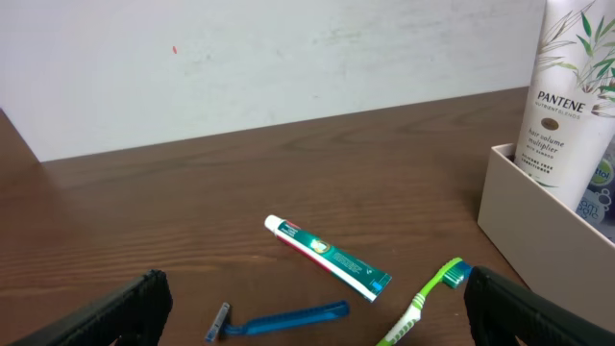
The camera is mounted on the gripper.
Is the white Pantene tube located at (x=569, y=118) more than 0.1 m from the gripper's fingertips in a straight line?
yes
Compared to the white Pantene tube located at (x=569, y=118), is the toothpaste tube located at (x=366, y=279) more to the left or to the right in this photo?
left
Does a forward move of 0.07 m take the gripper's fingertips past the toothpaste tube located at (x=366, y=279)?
no
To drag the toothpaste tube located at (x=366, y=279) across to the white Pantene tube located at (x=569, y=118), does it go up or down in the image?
up
